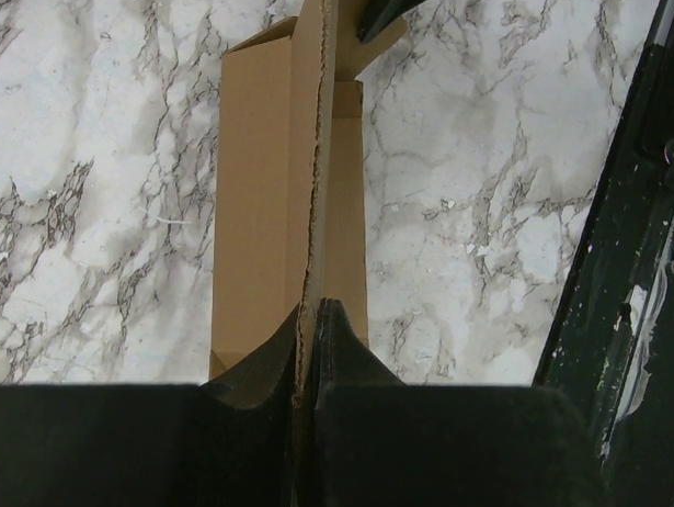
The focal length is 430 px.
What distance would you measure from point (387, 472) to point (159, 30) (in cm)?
39.7

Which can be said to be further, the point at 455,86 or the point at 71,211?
the point at 455,86

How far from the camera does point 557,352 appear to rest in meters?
0.334

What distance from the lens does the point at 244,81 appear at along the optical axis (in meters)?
0.235

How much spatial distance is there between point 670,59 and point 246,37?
37.2cm

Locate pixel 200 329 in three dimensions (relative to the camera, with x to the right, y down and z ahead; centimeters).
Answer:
(-9.9, 5.5, 31.1)

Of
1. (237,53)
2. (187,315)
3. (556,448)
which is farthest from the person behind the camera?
(187,315)

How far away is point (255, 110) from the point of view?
0.229 m

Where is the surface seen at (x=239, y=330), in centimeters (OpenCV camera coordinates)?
(-4.9, 3.9, 21.7)

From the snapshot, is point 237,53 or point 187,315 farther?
point 187,315

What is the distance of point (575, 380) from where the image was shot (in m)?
0.333

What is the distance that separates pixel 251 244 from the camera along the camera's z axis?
22.0cm

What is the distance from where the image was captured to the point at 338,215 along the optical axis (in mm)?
316

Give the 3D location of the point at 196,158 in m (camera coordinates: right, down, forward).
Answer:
(-0.108, -0.073, 0.330)

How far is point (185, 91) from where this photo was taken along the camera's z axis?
0.337m

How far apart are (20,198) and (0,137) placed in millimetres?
49

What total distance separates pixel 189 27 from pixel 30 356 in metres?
0.275

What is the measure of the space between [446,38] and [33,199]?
35.2cm

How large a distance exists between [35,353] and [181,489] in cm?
33.7

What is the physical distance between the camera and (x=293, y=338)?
10.5 centimetres

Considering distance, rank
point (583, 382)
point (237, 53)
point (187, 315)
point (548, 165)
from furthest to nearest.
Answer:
1. point (548, 165)
2. point (583, 382)
3. point (187, 315)
4. point (237, 53)

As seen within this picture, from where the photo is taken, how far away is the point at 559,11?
38.2cm

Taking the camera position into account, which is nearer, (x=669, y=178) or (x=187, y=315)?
(x=187, y=315)
